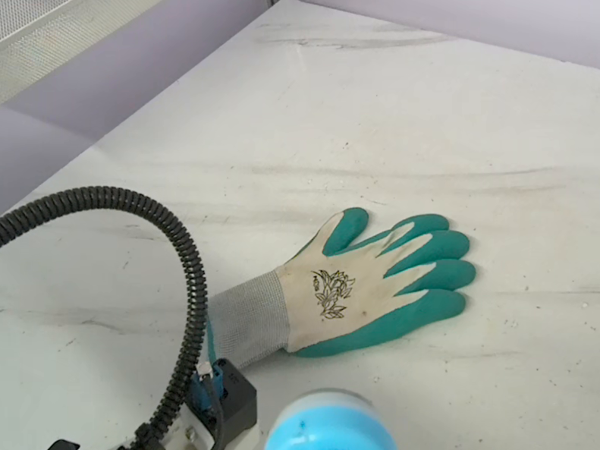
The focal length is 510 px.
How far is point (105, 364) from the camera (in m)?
0.430
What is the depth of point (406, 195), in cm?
48.9
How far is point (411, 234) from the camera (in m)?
0.428
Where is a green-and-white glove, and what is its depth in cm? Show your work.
Position in the image: (347, 294)
Edges: (324, 224), (354, 348)
Span in the image = sqrt((354 - 324)^2 + (348 - 224)^2) = 128 px
Physical span ≈ 11.1 cm
Distance = focal length * physical span / span in the image = 510 * 11.1 / 128 = 44.2 cm
